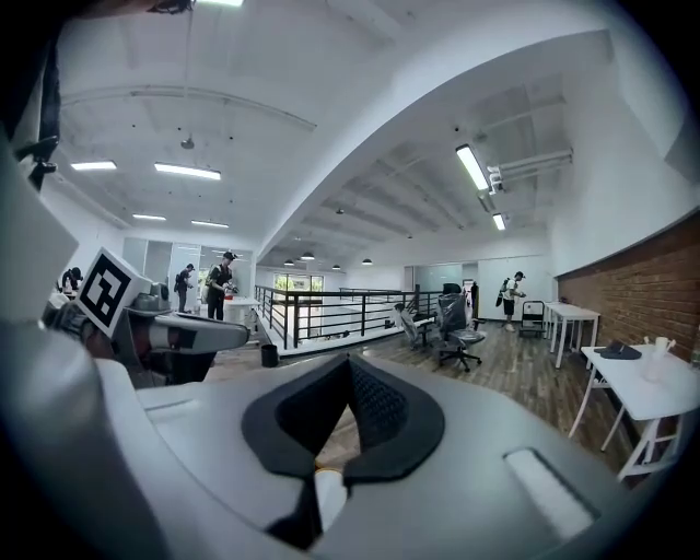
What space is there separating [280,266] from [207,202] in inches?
119.97

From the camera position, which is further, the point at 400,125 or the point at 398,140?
the point at 398,140

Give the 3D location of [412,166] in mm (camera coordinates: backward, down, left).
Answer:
(-2741, -2050, -1212)

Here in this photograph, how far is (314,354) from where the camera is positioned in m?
2.426

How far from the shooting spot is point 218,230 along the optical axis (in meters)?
4.771

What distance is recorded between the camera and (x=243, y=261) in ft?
16.982

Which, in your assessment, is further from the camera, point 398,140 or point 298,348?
point 298,348

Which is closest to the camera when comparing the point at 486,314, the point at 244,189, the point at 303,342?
the point at 303,342

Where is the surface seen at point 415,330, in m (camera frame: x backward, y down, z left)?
(-2.744, 1.026, -1.164)

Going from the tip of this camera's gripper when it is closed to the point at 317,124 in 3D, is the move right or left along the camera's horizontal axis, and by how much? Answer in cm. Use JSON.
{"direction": "left", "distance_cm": 45.4}

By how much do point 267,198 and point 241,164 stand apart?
51.83 inches

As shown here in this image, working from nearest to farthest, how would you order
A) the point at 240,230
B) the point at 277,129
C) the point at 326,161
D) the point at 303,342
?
1. the point at 326,161
2. the point at 277,129
3. the point at 303,342
4. the point at 240,230

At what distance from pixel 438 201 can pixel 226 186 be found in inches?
209.90

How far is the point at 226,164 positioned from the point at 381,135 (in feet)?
11.096

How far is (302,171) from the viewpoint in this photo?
2.169 metres

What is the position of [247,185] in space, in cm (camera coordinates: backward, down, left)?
(-326.7, -207.8, 240.7)

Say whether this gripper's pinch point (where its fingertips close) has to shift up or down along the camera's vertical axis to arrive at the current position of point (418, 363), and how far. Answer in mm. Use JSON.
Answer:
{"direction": "down", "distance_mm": 1270}

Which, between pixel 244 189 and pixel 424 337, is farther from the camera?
pixel 244 189

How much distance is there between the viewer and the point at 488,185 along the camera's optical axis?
2068 millimetres

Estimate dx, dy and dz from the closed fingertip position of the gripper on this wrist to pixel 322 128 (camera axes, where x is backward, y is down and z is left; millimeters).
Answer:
(-1623, -1942, 353)

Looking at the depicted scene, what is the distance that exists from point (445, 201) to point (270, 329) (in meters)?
5.283

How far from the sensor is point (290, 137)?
2.133 meters

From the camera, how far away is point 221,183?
3.027 metres

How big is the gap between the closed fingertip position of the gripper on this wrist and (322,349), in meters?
2.773

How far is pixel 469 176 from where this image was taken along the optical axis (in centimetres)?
266.2

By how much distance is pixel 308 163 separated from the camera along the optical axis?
1.954 metres

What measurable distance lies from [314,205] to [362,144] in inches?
44.16
